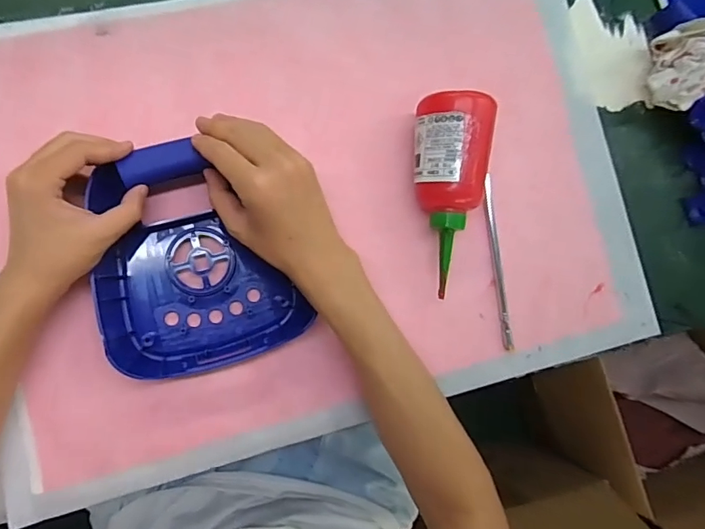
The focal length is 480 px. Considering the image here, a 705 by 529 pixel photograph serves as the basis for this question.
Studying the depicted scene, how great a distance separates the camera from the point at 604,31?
0.520 m

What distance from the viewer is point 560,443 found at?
1.079 m

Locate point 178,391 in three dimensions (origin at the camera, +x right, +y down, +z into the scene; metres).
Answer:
(-0.151, 0.110, 0.396)

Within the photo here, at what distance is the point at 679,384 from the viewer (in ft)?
3.938

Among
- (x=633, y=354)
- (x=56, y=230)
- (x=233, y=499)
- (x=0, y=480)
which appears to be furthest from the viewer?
(x=633, y=354)

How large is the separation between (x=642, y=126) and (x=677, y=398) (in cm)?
93.3

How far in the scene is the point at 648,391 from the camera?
1250 millimetres

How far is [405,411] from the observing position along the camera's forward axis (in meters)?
0.380

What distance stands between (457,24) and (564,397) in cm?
84.4

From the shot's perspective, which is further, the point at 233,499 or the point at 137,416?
the point at 233,499

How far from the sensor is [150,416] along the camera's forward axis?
1.276 feet

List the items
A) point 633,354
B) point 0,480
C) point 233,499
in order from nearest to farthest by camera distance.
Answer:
point 0,480 < point 233,499 < point 633,354

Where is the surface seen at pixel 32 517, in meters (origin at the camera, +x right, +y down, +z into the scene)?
(-0.252, 0.199, 0.348)

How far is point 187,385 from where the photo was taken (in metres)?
0.398

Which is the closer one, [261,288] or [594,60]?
[261,288]

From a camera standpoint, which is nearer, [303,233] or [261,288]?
[303,233]

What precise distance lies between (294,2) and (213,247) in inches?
9.44

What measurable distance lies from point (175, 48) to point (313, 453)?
46.4cm

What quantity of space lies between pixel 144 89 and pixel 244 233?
170 millimetres

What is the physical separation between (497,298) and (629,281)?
0.139m

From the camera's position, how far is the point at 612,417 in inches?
39.62

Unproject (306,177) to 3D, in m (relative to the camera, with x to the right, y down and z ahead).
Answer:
(-0.035, -0.062, 0.341)

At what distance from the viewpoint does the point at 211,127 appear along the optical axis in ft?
1.159
